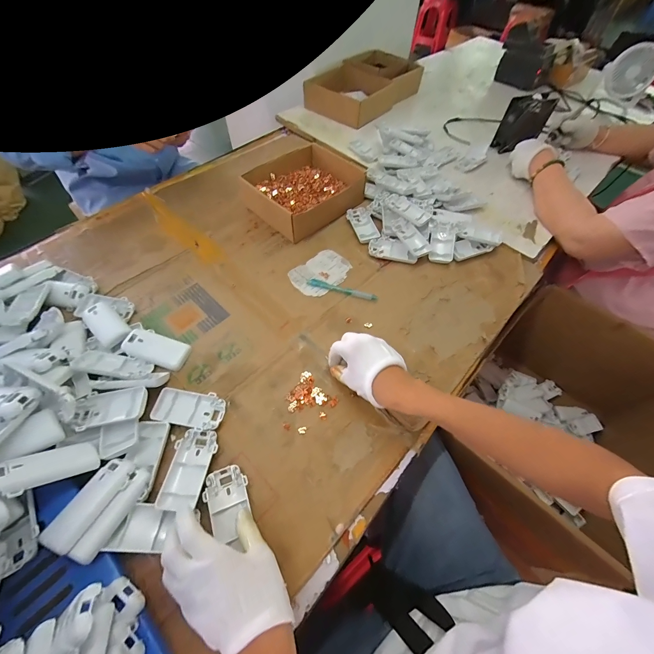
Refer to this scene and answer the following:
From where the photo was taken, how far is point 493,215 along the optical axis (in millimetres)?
642

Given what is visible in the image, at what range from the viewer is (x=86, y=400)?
0.407m

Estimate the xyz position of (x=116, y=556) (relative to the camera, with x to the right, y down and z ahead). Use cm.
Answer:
(-22.6, 24.7, 32.5)

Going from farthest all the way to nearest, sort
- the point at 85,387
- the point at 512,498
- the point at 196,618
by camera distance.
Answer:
1. the point at 512,498
2. the point at 85,387
3. the point at 196,618

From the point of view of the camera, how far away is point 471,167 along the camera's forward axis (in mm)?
733

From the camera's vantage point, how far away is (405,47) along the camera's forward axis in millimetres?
1076

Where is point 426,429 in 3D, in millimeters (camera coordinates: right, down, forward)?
(143, 147, 433)

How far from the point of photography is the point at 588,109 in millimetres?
848

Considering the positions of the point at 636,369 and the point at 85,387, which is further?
the point at 636,369

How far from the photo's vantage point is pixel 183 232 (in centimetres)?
60.3

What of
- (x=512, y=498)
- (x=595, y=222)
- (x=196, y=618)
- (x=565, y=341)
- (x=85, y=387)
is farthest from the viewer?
(x=565, y=341)

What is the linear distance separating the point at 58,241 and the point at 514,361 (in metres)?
1.156

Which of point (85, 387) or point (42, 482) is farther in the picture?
point (85, 387)

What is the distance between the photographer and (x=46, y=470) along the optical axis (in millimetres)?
333

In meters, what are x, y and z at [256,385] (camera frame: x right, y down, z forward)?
(-0.105, 0.087, 0.451)

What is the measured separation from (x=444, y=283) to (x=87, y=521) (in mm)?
608

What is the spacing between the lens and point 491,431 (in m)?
0.351

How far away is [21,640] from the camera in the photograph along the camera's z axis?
0.801 feet

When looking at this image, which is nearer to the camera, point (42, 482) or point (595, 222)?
point (42, 482)

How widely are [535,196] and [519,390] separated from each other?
48.0 centimetres

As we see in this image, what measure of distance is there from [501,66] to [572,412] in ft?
3.637

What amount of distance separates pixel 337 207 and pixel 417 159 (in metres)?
0.273

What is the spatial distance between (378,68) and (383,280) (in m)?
0.768
